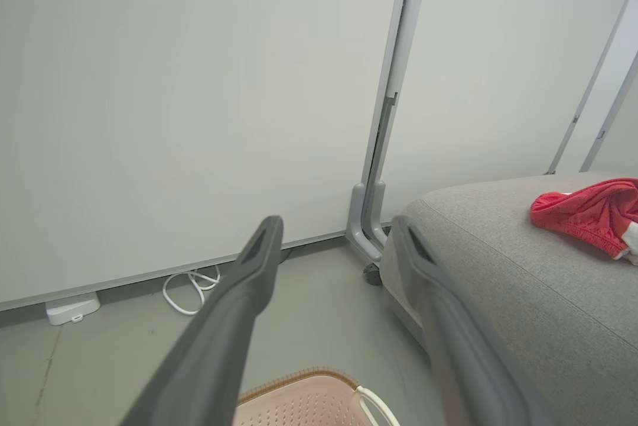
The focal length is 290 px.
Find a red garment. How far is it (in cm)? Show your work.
Position in the image: (618, 213)
Opposite edges: (611, 256), (630, 178)
Apparent size = sqrt((630 - 611)^2 + (256 - 178)^2) = 80 px
True size: about 11.3 cm
Distance = focal length * true size / apparent size = 290 * 11.3 / 80 = 41.0 cm
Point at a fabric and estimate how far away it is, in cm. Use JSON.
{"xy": [609, 326], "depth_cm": 33.4}
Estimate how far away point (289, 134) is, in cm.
68.1
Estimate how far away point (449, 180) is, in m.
1.08
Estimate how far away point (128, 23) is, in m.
0.45
